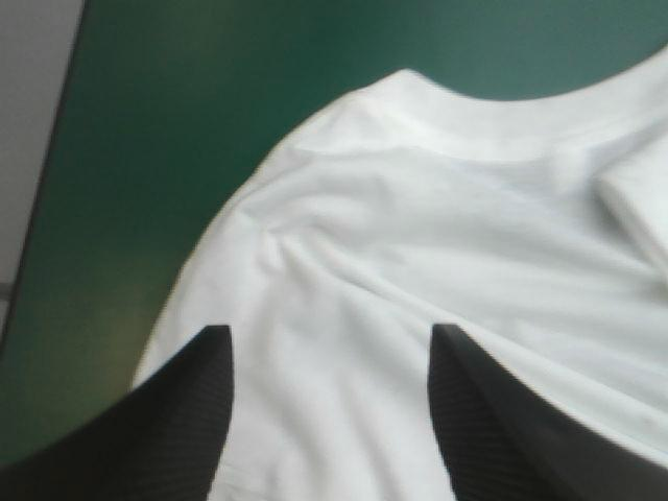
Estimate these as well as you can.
Which is the closer of the two, point [464, 461] or point [483, 153]?
point [464, 461]
Which is the closer of the two, point [214, 398] or point [644, 103]?
point [214, 398]
I'd like the distance from the camera to point [327, 476].
about 22.4 cm
Tell me the distance between the camera and point [287, 311].
about 24.7 cm
